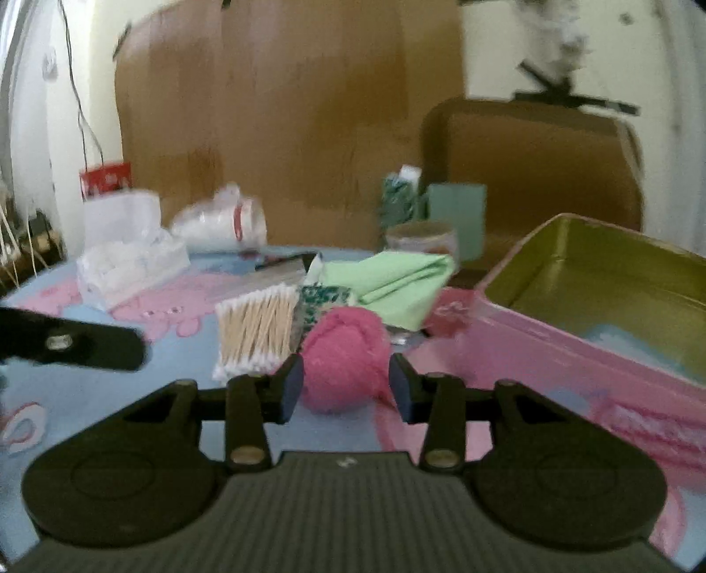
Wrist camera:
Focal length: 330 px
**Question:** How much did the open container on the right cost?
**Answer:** The photo doesn't show what it cost, so I can't tell.

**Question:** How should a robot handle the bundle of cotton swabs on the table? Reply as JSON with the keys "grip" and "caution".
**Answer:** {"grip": "close gently around the middle of the bundle", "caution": "avoid squeezing hard, as the thin sticks can bend or spill"}

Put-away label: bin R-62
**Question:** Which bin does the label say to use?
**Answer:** Bin R-62

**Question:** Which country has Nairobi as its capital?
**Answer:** Nairobi is the capital of Kenya.

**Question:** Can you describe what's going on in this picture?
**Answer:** A black gripper is held in front of a fuzzy pink item on a table with a blue and pink patterned cover, among cotton swabs, a green cloth, an open pink container and other small items.

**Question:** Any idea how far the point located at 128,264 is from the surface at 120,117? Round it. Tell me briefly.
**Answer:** About 0.52 m apart.

